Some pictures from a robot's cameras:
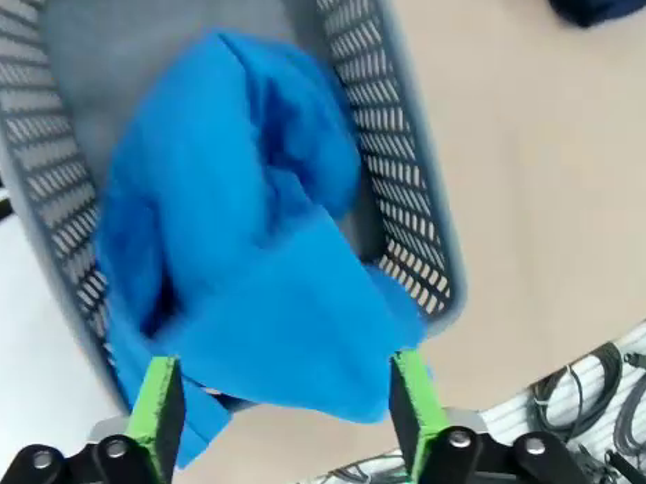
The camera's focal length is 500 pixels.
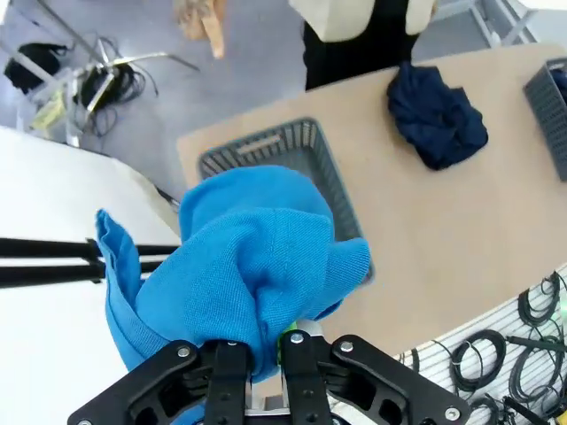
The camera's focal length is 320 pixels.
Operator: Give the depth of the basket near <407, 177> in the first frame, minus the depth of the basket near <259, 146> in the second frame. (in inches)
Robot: -10.9 inches
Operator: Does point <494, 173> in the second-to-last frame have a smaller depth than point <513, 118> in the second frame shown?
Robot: yep
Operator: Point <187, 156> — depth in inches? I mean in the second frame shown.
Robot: roughly 26.6 inches
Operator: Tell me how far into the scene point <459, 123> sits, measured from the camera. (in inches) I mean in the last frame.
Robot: roughly 22.6 inches
